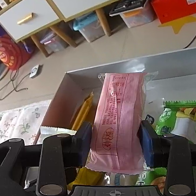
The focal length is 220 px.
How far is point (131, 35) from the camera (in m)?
1.014
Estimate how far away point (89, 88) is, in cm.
33.4
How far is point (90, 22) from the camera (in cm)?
106.5
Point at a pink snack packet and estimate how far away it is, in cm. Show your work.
Location: (120, 119)
Edges: (93, 122), (140, 123)
Span in pixels = √((140 - 93)² + (123 - 122)²) = 47 px
Physical span ≈ 2.9 cm
Distance = focal length · physical span / span in pixels = 220 · 2.9 / 47 = 13.6 cm
